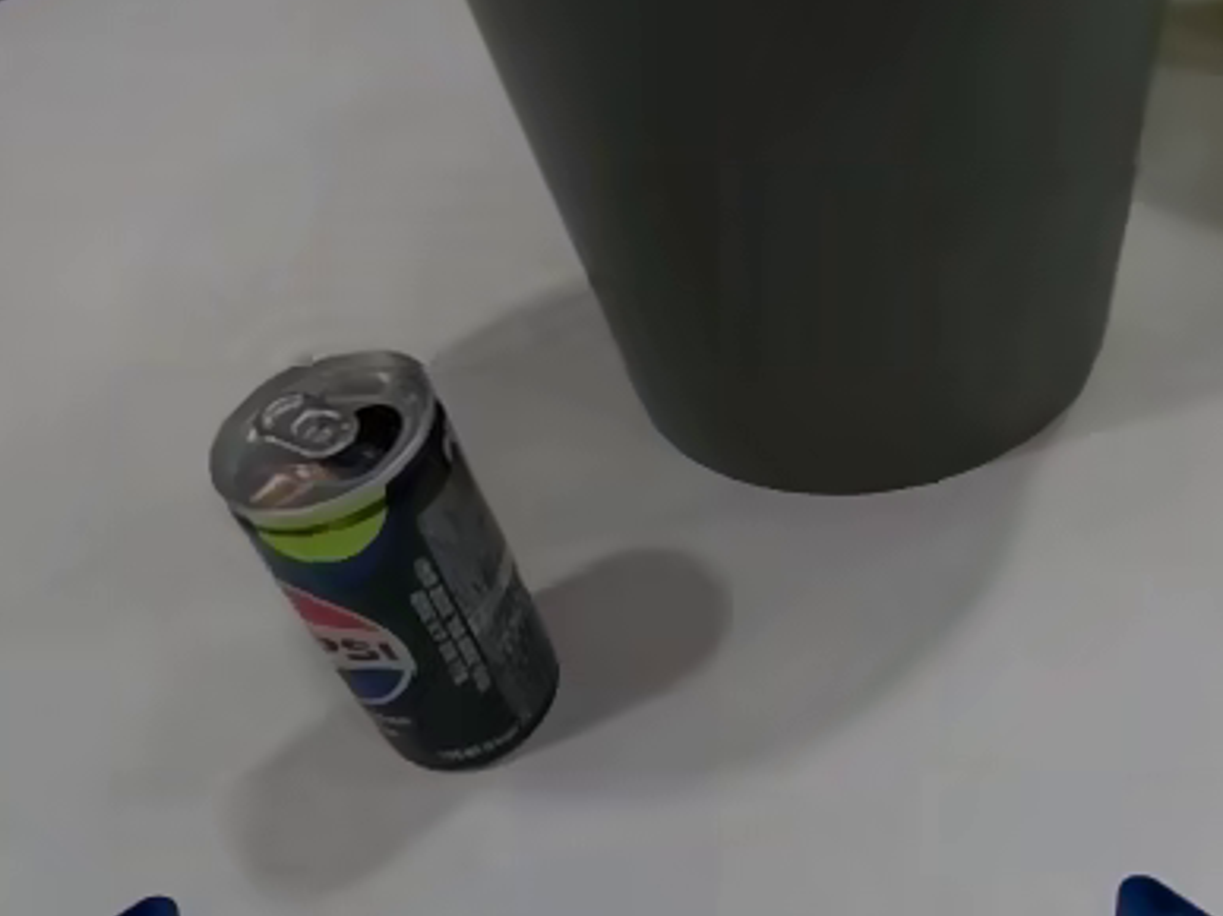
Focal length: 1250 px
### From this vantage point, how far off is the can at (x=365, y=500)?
Approximately 0.261 meters.

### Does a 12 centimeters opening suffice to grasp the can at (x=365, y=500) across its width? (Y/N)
Y

